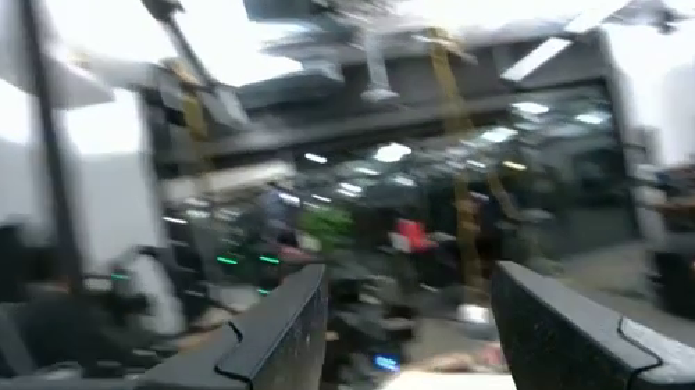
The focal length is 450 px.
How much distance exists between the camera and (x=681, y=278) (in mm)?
2970

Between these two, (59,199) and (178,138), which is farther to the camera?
(178,138)

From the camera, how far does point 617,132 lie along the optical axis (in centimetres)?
482.8

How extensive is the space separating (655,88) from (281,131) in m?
3.838

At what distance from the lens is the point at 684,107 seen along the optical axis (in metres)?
4.310

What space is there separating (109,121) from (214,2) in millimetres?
1143

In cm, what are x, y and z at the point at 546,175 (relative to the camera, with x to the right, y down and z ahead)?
(218.0, -21.2, 481.6)

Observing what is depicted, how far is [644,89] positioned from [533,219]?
177.0cm

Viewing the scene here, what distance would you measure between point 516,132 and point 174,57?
11.202ft

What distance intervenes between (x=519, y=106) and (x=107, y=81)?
3902 millimetres

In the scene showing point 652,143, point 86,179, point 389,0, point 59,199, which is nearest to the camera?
point 59,199

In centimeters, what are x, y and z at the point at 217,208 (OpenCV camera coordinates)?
(-107.9, 12.0, 386.7)

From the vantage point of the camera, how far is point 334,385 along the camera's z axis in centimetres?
75.2

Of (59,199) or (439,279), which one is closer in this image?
(59,199)

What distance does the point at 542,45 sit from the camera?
4.893 meters

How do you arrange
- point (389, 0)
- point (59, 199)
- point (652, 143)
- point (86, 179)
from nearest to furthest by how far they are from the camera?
point (59, 199) → point (86, 179) → point (389, 0) → point (652, 143)

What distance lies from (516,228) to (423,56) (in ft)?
6.787

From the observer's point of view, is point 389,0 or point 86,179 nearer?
point 86,179

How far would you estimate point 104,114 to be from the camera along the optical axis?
11.106 feet

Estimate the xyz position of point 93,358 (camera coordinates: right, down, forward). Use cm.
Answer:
(-39.9, 25.9, 72.6)

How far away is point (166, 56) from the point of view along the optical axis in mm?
3617

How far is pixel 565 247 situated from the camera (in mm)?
4749

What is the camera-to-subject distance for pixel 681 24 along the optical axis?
431.0 cm
